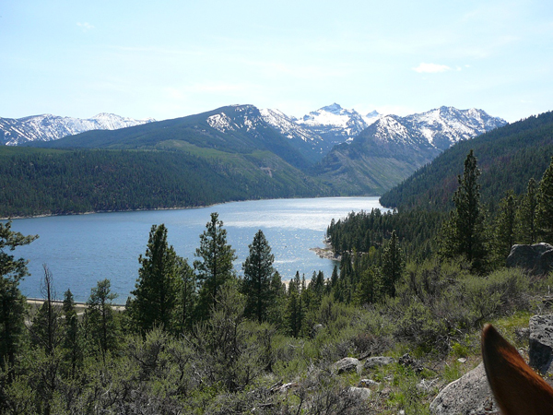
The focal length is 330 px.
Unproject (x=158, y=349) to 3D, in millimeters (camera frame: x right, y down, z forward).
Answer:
(-5599, 6732, 15656)

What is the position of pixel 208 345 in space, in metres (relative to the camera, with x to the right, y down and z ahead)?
(-3.41, 6.93, 16.66)

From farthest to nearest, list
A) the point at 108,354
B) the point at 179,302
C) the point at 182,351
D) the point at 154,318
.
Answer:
1. the point at 179,302
2. the point at 154,318
3. the point at 108,354
4. the point at 182,351

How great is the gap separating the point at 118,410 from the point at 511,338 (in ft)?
45.6

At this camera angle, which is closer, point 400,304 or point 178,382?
point 178,382

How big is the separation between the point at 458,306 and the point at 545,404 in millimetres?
15565

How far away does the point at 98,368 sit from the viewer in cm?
1520

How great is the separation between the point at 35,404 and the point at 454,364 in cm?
2276

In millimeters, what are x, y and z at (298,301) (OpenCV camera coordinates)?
(3444, 14874, 52656)

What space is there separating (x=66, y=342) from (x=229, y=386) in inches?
1386

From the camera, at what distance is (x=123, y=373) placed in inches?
556

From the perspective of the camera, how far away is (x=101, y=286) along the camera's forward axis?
41.3 metres

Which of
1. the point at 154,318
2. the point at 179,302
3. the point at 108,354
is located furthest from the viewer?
the point at 179,302

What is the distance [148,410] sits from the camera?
10.9 meters

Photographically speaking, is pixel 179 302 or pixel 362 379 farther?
pixel 179 302

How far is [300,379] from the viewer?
39.2ft

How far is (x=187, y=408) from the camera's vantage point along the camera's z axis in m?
11.4

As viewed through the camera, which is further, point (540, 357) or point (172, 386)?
point (172, 386)

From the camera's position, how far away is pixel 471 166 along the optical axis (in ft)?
111

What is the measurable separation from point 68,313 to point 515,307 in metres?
53.3

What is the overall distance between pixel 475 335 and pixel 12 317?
32.4 m

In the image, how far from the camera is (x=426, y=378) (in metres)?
11.1

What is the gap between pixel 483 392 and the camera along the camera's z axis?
719 cm
